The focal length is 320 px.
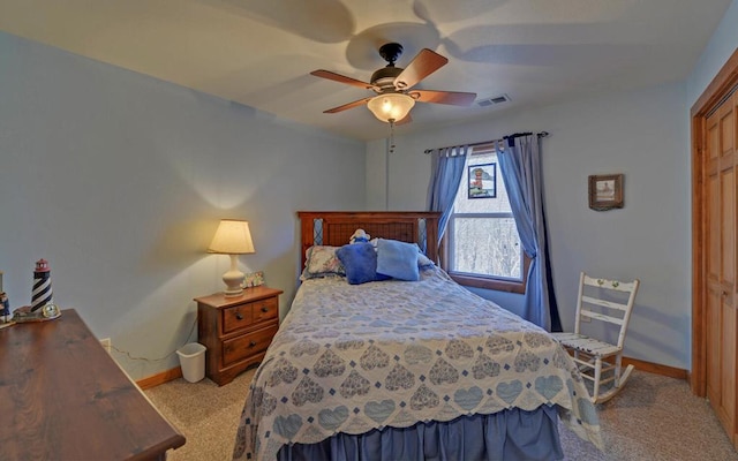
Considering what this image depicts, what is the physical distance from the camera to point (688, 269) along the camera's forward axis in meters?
2.65

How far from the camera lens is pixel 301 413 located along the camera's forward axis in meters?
1.45

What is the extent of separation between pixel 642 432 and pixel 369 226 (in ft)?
9.43

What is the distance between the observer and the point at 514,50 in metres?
2.22

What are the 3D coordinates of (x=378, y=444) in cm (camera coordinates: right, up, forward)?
(5, -102, 154)

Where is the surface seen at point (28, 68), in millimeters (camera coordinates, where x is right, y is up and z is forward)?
(-2199, 1046, 2082)

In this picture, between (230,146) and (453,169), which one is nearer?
(230,146)

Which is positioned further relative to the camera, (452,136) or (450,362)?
(452,136)

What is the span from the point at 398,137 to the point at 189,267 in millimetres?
2963

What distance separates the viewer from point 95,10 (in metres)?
1.81

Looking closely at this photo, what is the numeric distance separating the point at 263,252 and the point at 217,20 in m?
2.15

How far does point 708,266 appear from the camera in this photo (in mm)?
2375

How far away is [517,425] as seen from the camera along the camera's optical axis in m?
1.65

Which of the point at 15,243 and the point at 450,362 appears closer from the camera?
the point at 450,362

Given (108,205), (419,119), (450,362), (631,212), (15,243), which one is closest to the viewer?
(450,362)

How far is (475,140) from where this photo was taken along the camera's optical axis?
3.72 meters

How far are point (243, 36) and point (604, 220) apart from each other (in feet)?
11.0

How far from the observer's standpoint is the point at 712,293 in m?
2.31

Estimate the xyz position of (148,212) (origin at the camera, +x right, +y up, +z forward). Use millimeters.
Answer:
(-1786, 145, 2609)

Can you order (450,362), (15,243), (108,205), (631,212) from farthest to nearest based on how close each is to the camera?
(631,212) > (108,205) > (15,243) > (450,362)

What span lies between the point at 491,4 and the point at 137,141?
8.75ft

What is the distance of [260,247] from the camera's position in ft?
11.2

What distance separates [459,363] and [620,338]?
5.51 ft
